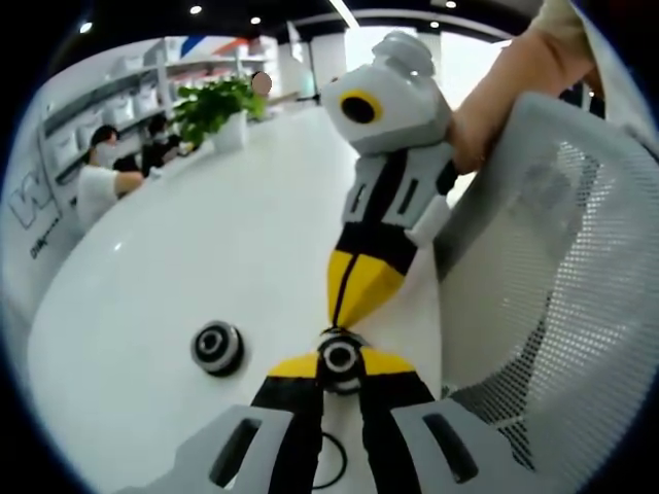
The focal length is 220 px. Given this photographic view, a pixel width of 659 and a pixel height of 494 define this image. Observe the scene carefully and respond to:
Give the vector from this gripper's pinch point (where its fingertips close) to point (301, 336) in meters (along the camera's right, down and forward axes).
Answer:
(-0.030, 0.004, 0.038)

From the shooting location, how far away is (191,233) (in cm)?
27.8

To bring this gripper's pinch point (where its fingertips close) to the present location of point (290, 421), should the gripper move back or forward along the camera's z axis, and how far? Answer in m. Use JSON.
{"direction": "back", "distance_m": 0.063}

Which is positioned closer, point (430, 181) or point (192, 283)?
point (430, 181)

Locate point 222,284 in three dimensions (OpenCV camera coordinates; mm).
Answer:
(-114, 32, 198)

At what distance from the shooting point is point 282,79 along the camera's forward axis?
11.995 feet

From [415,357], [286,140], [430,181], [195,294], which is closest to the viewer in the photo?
[430,181]

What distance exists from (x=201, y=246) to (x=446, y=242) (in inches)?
11.81

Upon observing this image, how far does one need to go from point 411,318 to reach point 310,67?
2.12 m

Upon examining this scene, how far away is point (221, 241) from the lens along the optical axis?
25.2 cm

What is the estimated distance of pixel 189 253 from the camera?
0.794 ft

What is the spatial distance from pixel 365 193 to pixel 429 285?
0.10 metres

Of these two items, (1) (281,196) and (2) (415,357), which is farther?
(1) (281,196)

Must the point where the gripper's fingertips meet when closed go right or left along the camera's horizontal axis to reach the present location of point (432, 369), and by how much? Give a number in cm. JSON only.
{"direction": "right", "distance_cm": 6.2}

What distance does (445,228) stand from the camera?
215mm

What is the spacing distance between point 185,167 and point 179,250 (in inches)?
23.86

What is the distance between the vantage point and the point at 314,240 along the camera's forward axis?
9.18 inches

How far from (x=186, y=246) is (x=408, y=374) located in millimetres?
303

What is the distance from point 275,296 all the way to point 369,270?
3.79 inches

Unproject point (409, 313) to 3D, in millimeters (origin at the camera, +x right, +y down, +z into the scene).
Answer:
(57, 47, 159)

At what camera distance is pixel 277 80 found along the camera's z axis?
3.47m

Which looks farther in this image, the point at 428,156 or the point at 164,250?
the point at 164,250

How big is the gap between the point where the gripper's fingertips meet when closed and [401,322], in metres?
0.06

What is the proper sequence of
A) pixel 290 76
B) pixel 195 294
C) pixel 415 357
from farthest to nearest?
pixel 290 76
pixel 195 294
pixel 415 357

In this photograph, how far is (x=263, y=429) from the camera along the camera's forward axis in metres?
0.05

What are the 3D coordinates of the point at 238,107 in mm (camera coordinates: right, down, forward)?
(-320, -474, 547)

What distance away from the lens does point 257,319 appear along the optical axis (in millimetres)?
167
